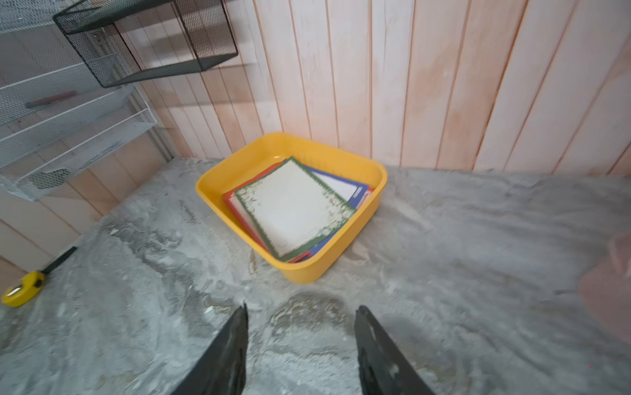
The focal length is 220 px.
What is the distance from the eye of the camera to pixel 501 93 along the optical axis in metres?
0.355

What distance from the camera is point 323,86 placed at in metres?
0.473

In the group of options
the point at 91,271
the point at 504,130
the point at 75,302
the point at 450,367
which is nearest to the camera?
the point at 450,367

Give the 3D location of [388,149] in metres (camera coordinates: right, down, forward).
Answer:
(0.190, -0.093, 0.493)

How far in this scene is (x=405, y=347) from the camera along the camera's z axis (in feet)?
0.837

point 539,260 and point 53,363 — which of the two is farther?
point 53,363

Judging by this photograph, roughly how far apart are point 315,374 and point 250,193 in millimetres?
357

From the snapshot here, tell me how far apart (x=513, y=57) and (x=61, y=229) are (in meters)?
1.015

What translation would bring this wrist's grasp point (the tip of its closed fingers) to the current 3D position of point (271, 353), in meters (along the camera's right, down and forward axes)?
(-0.041, 0.138, 0.187)

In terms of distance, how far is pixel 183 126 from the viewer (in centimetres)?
73.8

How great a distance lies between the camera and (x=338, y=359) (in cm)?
26.1

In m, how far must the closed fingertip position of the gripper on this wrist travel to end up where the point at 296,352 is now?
0.226

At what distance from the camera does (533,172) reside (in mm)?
399

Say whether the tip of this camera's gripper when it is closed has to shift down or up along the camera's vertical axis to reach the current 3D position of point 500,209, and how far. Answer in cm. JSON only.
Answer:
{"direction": "up", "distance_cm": 2.8}

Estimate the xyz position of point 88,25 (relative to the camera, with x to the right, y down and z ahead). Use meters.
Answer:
(-0.425, -0.312, 0.435)

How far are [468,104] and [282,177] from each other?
0.385m

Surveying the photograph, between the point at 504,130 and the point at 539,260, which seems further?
the point at 504,130

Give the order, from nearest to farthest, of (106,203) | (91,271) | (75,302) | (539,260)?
(539,260) < (75,302) < (91,271) < (106,203)

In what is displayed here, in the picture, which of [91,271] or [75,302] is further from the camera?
[91,271]

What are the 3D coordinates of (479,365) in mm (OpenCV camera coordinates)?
(185, 167, 231)

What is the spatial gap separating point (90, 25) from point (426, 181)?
0.726m

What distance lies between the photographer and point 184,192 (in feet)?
1.994

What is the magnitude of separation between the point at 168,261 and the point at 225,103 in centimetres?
40.2

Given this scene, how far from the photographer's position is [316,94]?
0.491 m

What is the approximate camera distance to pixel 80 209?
609 millimetres

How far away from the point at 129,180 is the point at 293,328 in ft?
2.336

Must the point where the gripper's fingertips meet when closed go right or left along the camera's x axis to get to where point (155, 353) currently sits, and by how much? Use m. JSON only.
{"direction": "left", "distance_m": 0.210}
